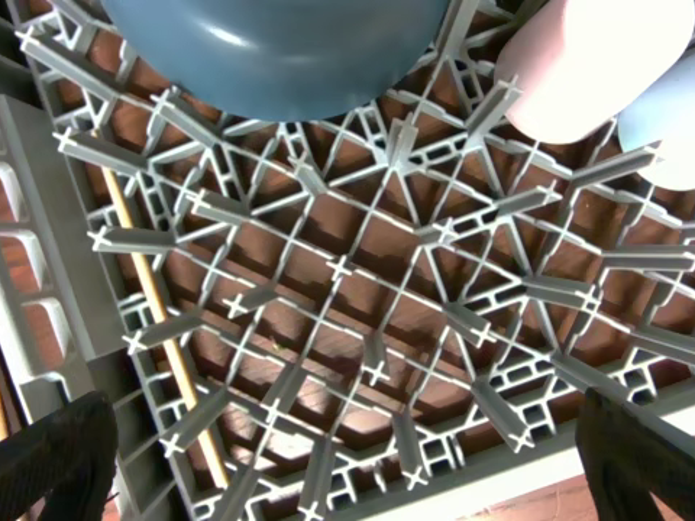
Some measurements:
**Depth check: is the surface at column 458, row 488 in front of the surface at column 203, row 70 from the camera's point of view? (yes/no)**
No.

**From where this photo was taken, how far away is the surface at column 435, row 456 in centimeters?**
30.0 centimeters.

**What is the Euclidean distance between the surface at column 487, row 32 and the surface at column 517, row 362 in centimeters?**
20.9 centimeters.

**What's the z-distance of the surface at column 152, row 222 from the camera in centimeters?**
30.7 centimeters.

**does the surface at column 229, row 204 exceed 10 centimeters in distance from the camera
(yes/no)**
Yes.

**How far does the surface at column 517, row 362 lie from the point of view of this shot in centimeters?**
29.6 centimeters.

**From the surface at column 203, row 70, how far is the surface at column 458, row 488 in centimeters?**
27.4 centimeters.

